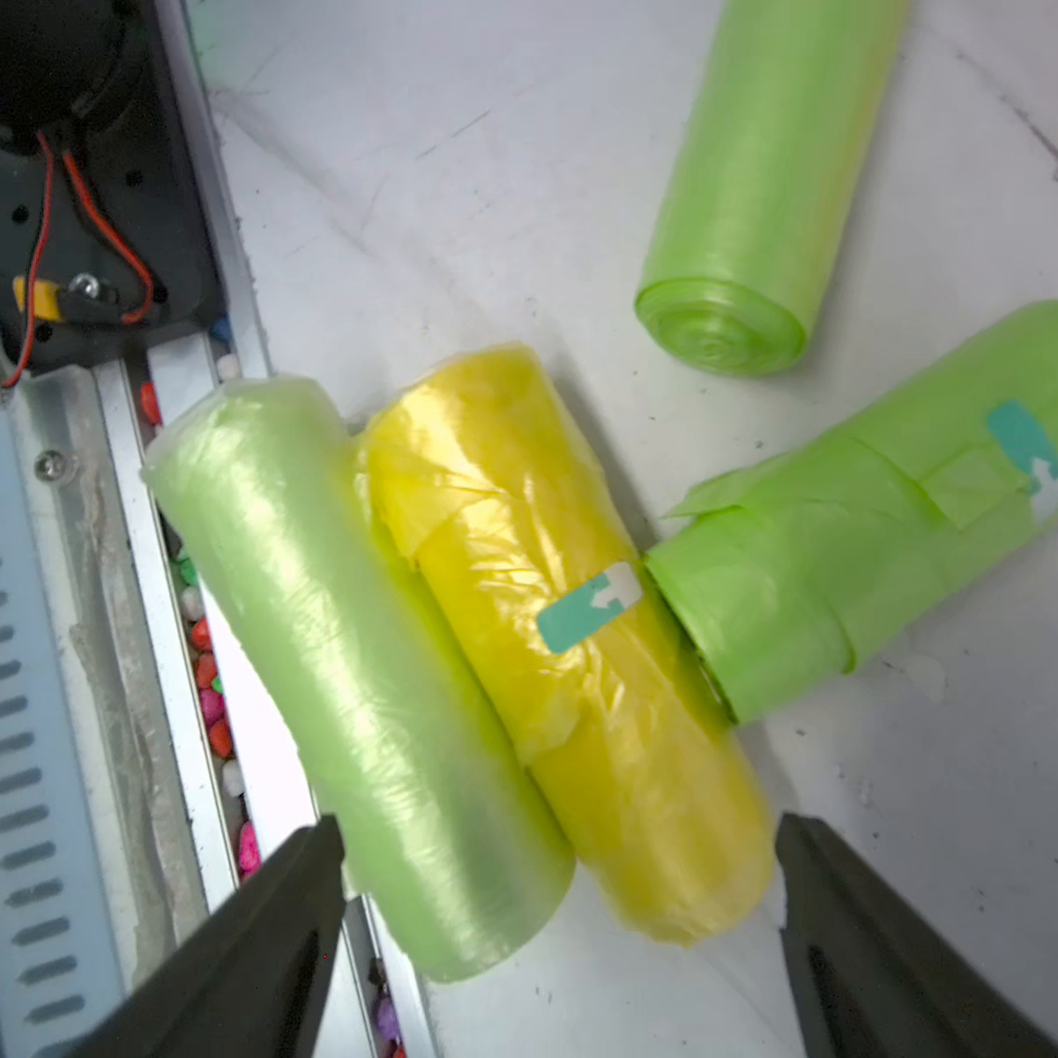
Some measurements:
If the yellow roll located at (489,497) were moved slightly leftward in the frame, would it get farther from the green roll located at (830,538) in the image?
yes
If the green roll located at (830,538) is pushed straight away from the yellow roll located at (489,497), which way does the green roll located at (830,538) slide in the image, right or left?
right
